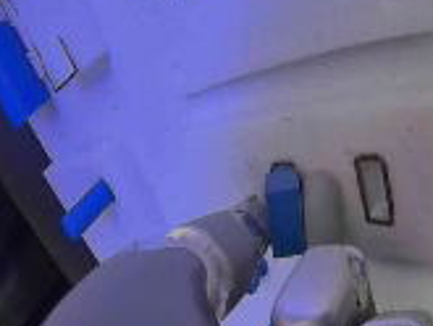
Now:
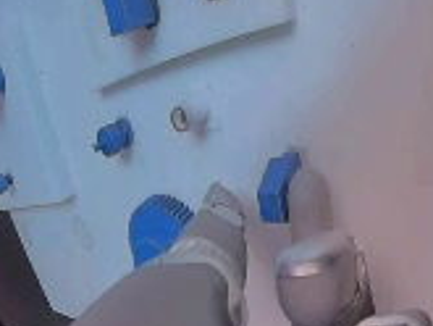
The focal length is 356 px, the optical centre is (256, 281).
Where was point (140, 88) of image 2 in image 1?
hidden
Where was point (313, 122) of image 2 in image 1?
out of view
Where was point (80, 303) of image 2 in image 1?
out of view
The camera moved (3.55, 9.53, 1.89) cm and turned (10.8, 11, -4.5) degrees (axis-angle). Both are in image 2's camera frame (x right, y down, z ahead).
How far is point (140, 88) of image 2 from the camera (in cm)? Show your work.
Same point in image 1: hidden, so can't triangulate
Estimated depth ≈ 16.2 cm
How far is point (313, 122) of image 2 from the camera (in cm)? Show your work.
Same point in image 1: out of view, so can't triangulate
Estimated depth ≈ 13.2 cm
